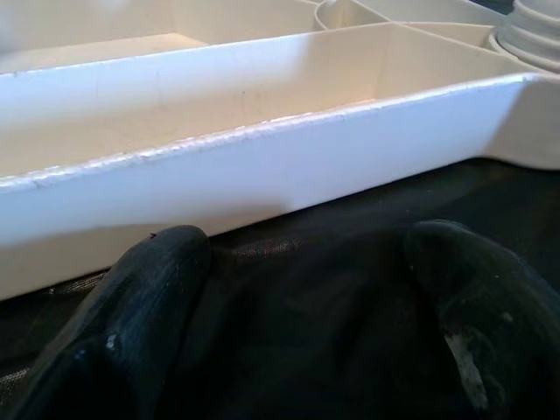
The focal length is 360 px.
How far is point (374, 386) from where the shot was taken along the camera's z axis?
0.254 ft

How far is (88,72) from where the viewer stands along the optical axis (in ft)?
0.394

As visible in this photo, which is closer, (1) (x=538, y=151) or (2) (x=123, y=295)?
(2) (x=123, y=295)

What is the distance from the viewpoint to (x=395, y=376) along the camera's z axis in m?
0.078

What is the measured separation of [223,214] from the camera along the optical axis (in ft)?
0.323

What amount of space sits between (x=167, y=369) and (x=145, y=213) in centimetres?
3.6

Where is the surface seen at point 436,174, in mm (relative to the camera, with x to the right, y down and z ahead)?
(58, -12, 129)

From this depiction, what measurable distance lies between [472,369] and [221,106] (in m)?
0.129

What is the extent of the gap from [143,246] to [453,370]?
0.074m

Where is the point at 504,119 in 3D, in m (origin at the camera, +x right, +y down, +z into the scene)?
(0.080, -0.031, 0.124)

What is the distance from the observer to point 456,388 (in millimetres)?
73

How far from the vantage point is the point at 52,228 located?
2.99 inches

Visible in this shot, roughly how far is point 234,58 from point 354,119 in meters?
0.075

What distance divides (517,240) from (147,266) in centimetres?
10.5

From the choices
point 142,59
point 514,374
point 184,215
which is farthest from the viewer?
point 142,59

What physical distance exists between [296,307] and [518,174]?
109 millimetres

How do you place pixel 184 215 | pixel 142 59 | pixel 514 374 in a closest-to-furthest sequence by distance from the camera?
pixel 514 374 < pixel 184 215 < pixel 142 59

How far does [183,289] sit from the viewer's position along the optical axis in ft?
0.267

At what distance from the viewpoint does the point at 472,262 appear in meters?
0.074

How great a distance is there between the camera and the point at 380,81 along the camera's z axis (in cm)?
17.2

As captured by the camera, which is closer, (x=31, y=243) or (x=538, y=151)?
(x=31, y=243)

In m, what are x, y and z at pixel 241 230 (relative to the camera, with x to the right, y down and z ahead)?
(-0.012, 0.007, 0.106)

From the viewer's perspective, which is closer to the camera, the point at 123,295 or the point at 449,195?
the point at 123,295
